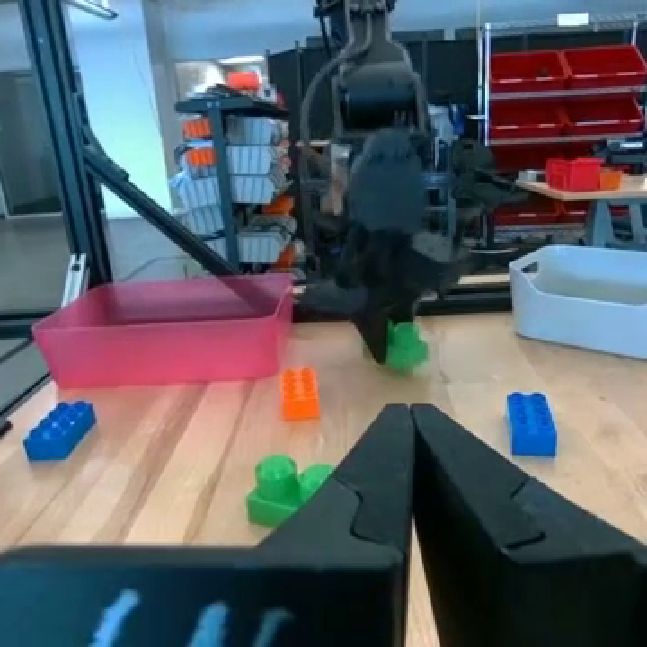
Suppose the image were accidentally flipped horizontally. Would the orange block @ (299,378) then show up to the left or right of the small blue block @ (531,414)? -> right
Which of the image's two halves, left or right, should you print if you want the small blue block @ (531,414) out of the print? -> left
